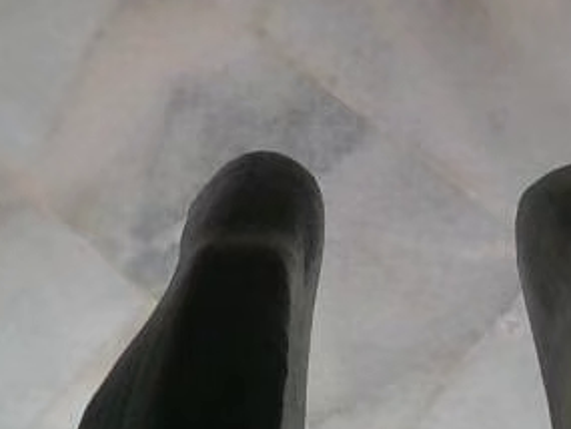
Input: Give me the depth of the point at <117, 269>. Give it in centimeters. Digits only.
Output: 73.6
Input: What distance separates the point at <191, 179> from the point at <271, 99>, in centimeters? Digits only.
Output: 9.9
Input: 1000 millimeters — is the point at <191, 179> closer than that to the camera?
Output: Yes
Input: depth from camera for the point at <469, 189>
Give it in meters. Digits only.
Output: 0.631
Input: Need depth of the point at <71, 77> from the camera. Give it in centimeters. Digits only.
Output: 72.8
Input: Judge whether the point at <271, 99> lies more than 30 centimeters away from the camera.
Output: Yes
